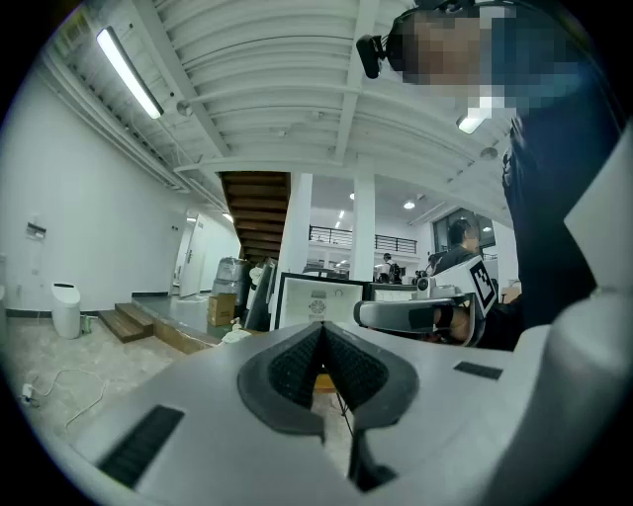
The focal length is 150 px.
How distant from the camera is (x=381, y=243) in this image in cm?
613.8

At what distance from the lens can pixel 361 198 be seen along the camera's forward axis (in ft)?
5.611

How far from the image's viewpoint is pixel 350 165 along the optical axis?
183.6 centimetres

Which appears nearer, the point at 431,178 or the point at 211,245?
the point at 431,178

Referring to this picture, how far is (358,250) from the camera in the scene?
1.577 meters

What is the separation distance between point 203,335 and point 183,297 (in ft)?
7.003

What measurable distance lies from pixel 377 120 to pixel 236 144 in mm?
1929

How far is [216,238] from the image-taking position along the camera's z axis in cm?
401.3

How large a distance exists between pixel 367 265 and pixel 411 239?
609.8 cm

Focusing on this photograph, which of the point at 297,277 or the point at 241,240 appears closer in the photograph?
the point at 297,277

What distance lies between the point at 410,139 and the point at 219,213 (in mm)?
4796

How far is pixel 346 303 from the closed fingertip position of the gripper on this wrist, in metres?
0.671

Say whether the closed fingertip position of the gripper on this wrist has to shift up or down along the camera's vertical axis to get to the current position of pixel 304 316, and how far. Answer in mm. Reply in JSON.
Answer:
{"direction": "down", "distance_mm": 276}

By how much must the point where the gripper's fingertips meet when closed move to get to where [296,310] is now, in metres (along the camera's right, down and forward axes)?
(-0.120, 0.241, 0.601)

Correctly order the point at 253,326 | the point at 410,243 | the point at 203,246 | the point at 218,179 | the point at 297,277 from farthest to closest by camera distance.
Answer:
1. the point at 410,243
2. the point at 203,246
3. the point at 218,179
4. the point at 253,326
5. the point at 297,277

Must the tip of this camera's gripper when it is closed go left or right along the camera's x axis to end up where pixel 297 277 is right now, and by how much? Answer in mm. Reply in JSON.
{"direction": "left", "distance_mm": 109}

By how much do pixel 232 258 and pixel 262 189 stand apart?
1381 millimetres

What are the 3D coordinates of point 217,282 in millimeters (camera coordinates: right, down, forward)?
(-1842, 550, 2379)

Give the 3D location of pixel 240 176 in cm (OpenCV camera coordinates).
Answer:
(-133.3, -129.7, 223.1)

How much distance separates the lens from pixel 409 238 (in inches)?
246.38

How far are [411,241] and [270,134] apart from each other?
272.06 inches

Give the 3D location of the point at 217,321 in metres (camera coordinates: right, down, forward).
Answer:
(-1.494, 1.029, 1.833)

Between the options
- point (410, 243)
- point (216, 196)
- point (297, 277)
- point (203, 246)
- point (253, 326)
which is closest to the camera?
point (297, 277)

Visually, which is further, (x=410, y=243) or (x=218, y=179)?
(x=410, y=243)

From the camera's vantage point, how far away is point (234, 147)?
1.825 meters

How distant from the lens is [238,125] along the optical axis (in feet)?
4.699

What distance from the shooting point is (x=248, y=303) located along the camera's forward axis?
2.313m
